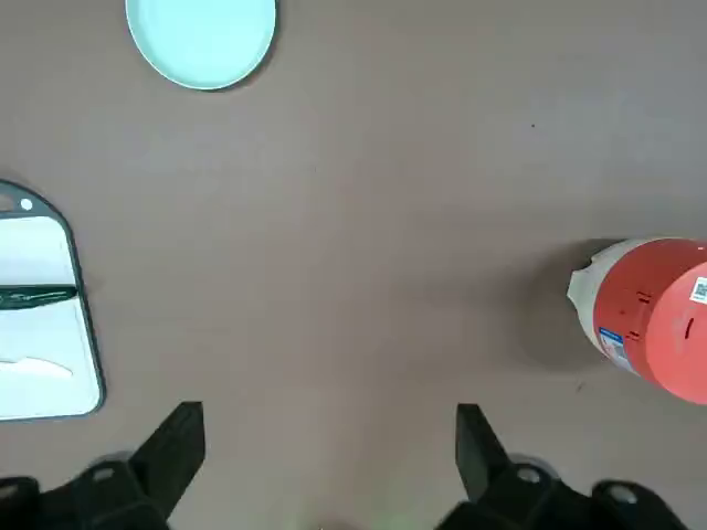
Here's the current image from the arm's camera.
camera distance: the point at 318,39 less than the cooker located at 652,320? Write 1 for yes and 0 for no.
0
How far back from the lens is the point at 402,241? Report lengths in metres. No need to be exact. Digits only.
0.61
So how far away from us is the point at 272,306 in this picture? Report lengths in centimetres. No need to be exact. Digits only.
63
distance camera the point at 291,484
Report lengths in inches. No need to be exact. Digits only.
27
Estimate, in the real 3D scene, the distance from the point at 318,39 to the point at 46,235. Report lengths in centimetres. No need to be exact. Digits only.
47
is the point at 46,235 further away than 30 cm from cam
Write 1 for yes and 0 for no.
1
